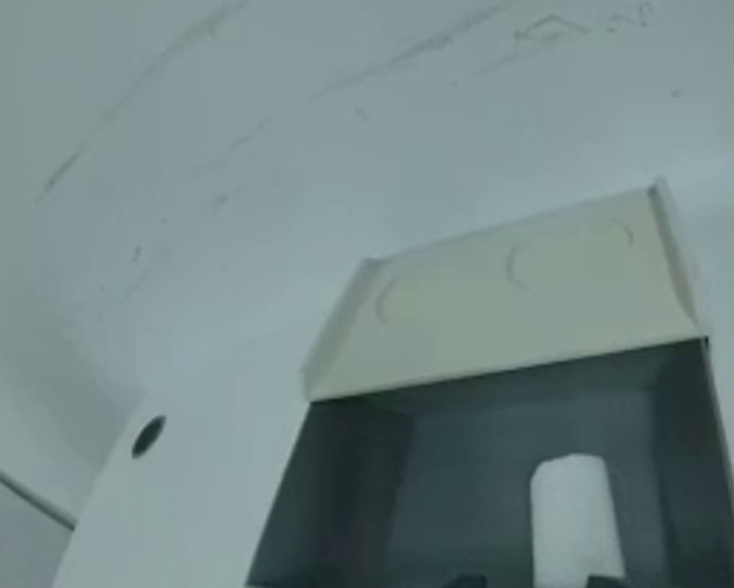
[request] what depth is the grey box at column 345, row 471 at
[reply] Approx. 24.6 centimeters.
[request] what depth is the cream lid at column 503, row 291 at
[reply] Approx. 22.5 centimeters.
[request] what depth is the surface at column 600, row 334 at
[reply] Approx. 16.2 centimeters.
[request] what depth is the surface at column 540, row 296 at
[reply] Approx. 20.3 centimeters.
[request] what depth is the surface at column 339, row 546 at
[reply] Approx. 22.3 centimeters.
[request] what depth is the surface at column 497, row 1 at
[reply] Approx. 28.5 centimeters.
